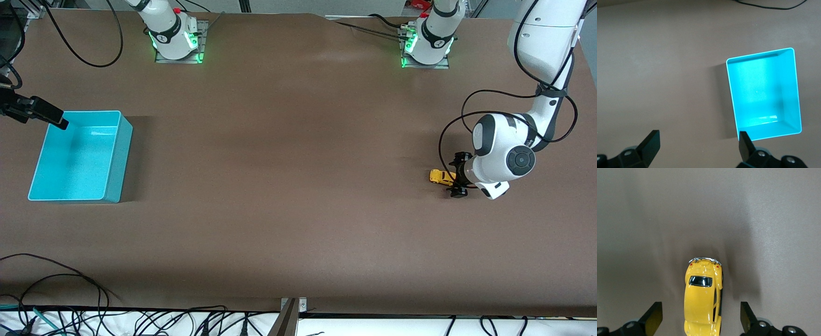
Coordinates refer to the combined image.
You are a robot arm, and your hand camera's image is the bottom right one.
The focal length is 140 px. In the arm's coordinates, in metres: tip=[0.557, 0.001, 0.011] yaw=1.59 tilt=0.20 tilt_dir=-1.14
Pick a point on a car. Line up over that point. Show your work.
Car: at (702, 299)
Where the gripper would land: (701, 304)
Gap right in the image ~ 0.005 m
Gap up in the image ~ 0.013 m
Image right, in the arm's axes = (cos(yaw), sin(yaw)) = (cos(1.59), sin(1.59)) = (-0.019, 1.000)
Image up, in the arm's axes = (-sin(yaw), cos(yaw)) = (-1.000, -0.019)
Move = gap right * image right + gap up * image up = 0.005 * (-0.019, 1.000) + 0.013 * (-1.000, -0.019) = (-0.013, 0.005) m
New position = tip + move = (0.557, 0.001) + (-0.013, 0.005) = (0.544, 0.006) m
Length of the move = sqrt((-0.013)**2 + 0.005**2) = 0.014 m
Already lined up (within 0.02 m)? 0.014 < 0.02, so yes
